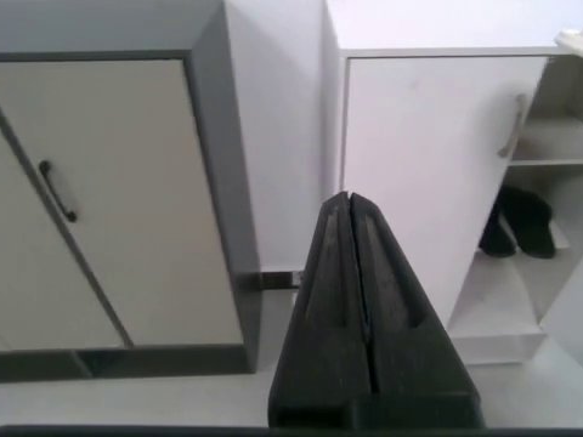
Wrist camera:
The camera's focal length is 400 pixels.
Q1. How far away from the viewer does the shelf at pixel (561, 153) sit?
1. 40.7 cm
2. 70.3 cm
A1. 2

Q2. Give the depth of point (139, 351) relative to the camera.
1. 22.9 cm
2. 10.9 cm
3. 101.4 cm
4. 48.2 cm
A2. 3

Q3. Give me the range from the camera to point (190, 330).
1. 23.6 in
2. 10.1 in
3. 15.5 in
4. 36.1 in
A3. 4

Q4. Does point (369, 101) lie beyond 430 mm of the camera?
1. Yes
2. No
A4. 1

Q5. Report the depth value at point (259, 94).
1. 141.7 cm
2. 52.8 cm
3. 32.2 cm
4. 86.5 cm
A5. 4

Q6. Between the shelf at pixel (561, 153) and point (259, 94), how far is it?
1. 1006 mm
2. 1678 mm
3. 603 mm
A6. 3

